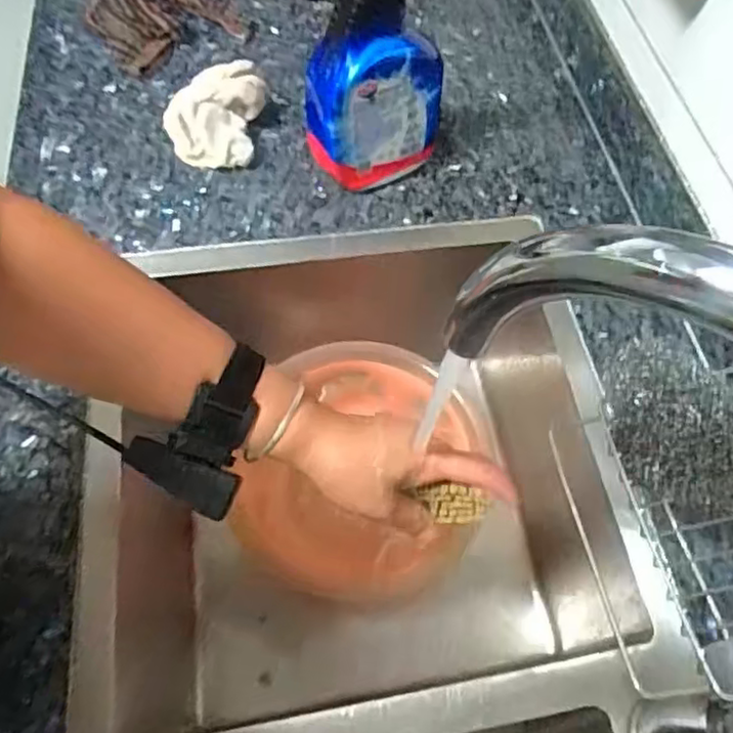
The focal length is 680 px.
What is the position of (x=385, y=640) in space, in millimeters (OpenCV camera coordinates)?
(22, 272, 690)

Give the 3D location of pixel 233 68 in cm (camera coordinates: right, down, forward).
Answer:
(-13.1, -30.3, 68.3)

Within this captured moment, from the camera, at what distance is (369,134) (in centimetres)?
60.6

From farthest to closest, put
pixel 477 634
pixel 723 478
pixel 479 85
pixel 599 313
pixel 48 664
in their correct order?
pixel 479 85 → pixel 477 634 → pixel 599 313 → pixel 48 664 → pixel 723 478

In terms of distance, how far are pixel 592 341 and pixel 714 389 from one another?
8.85 inches

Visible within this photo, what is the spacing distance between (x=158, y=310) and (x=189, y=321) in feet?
0.06

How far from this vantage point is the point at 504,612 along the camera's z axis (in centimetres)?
67.7

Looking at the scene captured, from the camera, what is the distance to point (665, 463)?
38.8 centimetres

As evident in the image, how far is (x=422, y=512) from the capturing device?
0.45 meters

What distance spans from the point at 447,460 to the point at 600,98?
1.552ft

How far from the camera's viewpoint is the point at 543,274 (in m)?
0.22

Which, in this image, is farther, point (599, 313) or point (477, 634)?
point (477, 634)

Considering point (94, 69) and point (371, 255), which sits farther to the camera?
point (94, 69)

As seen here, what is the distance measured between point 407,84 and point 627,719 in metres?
0.52

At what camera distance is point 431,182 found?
2.198ft

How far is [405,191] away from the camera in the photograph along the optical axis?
66.8 centimetres

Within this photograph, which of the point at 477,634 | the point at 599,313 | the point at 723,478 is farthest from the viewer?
the point at 477,634

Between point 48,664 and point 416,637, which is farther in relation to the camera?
point 416,637

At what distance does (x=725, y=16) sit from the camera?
0.53 m

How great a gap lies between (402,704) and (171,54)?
27.09 inches

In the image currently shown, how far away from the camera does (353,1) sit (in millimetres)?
811

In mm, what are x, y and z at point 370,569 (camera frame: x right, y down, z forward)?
(6, 192, 653)

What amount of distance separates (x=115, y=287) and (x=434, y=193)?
375 millimetres
